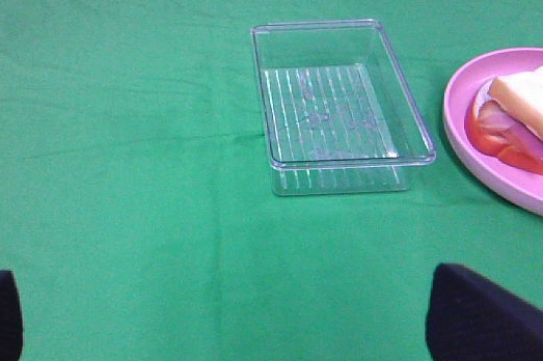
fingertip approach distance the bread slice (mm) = 320
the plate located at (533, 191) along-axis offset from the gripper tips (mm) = 298
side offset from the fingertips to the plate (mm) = right by 267
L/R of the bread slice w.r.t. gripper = right
